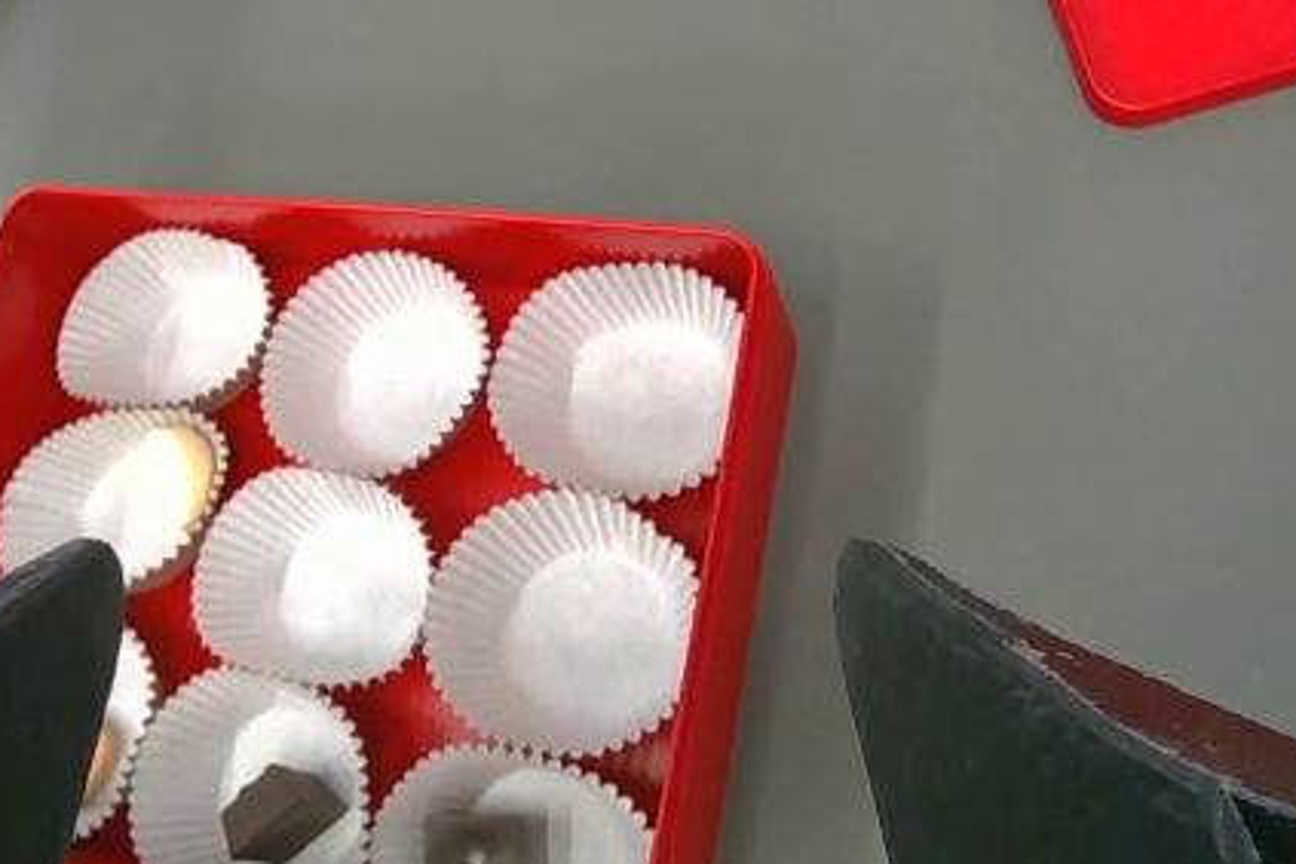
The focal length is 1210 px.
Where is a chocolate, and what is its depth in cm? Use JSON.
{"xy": [283, 807], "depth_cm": 33.5}
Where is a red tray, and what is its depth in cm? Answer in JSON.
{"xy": [4, 399], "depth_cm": 39.3}
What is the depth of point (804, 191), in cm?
36.3
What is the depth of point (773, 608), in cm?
33.4
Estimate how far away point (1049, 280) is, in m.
0.332
